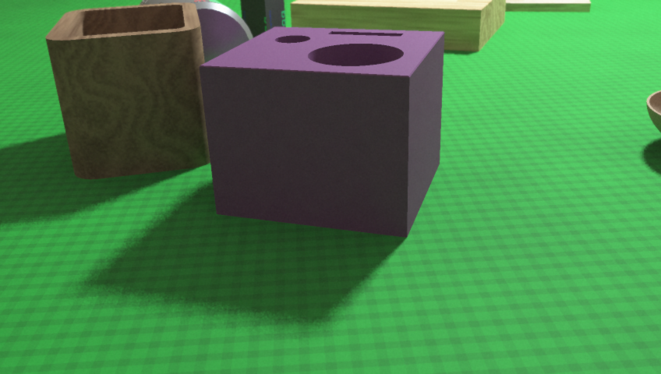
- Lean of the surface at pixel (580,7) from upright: 1°
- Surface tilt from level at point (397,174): 90°
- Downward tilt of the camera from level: 25°
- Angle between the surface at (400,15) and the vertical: 0°
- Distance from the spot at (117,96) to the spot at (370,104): 0.15 m
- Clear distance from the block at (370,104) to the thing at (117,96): 0.03 m
